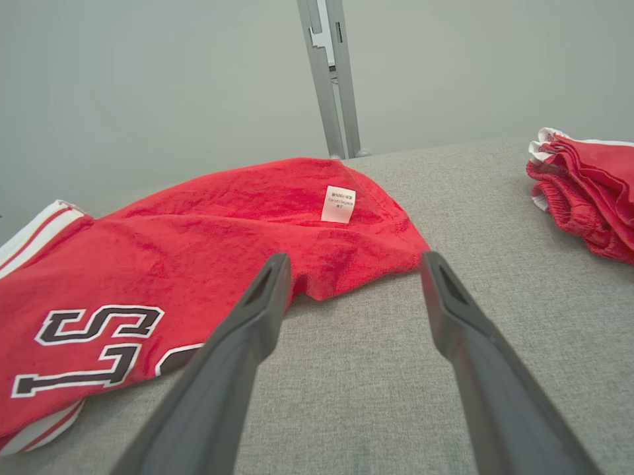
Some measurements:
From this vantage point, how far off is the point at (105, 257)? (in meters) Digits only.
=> 0.249
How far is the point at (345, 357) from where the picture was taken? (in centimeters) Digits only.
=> 21.1
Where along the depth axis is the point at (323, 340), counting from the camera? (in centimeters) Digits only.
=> 22.3
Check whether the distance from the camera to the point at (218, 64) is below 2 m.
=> Yep
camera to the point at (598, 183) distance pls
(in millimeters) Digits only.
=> 225
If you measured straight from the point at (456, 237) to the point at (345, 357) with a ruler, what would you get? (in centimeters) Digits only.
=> 14.2
